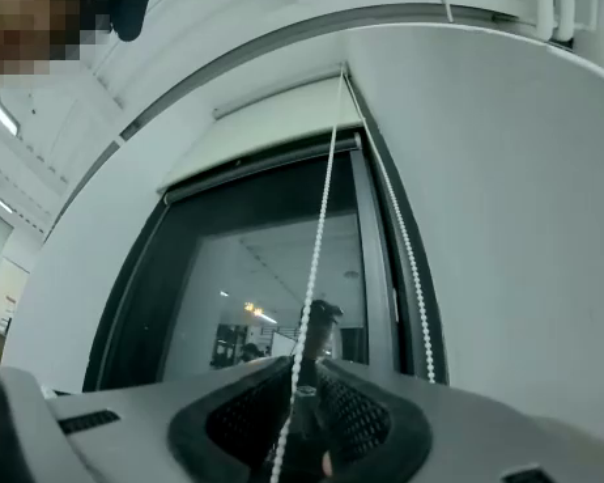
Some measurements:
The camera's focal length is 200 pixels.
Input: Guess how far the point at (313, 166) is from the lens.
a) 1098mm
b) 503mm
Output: b) 503mm
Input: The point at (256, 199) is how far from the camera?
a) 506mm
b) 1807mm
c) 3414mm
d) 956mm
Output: a) 506mm
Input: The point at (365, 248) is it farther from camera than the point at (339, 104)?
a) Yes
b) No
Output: b) No
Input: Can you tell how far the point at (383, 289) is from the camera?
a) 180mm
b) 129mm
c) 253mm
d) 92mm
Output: c) 253mm
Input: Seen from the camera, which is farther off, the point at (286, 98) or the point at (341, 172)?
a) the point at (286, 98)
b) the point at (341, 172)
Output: a) the point at (286, 98)
